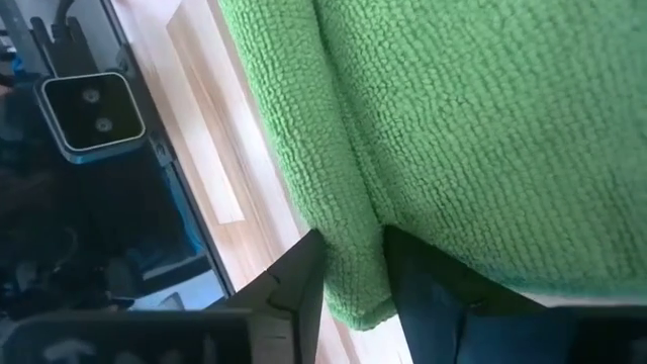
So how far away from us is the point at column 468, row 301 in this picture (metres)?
0.060 m or so.

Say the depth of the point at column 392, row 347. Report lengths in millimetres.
Roughly 123 mm.

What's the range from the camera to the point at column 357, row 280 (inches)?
Looks like 4.0 in.

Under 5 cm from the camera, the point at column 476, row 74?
nope

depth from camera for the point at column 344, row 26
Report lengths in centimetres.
Somewhere near 9.0 cm.

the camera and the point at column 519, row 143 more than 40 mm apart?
yep

